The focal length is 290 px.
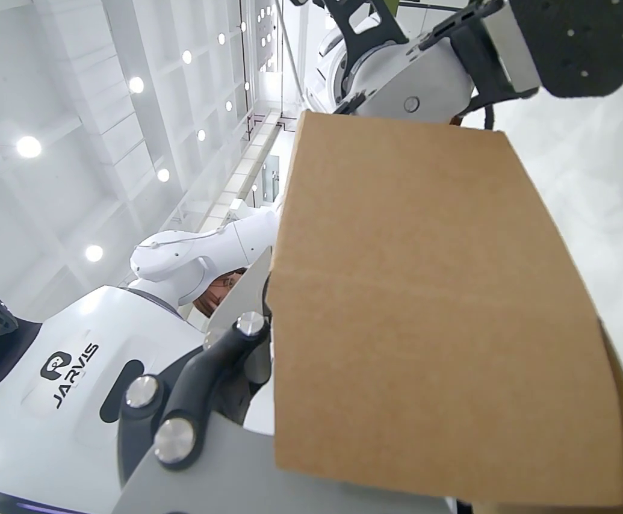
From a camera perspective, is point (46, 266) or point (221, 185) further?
point (221, 185)

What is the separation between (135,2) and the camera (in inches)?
133.46

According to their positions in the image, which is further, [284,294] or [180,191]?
[180,191]

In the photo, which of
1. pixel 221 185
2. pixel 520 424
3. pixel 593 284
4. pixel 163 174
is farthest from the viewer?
pixel 221 185

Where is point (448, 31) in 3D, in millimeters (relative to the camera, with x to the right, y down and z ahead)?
(65, -107, 127)

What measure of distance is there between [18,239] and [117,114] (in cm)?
207.8

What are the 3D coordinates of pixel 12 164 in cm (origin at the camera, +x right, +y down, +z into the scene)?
(-329.3, -100.5, 274.1)

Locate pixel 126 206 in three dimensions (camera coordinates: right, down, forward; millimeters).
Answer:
(-2785, -759, 4055)

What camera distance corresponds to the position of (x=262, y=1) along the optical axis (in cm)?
536.5

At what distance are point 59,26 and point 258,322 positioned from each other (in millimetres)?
4795

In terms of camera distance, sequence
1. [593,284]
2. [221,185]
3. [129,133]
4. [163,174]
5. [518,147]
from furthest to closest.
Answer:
[221,185], [163,174], [129,133], [518,147], [593,284]

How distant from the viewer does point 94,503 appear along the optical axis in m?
0.276

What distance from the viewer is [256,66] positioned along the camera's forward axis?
5.977 m

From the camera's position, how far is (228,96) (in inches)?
222.49

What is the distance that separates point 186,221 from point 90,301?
518.5 cm

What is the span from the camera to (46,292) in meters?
3.190

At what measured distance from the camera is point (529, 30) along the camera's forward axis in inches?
4.07

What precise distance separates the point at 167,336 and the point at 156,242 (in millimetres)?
206

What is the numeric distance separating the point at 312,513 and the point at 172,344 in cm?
38.6

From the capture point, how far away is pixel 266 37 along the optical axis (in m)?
5.704

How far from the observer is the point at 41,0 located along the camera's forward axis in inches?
102.06

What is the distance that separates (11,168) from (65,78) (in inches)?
52.11

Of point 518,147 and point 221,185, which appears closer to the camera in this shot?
point 518,147
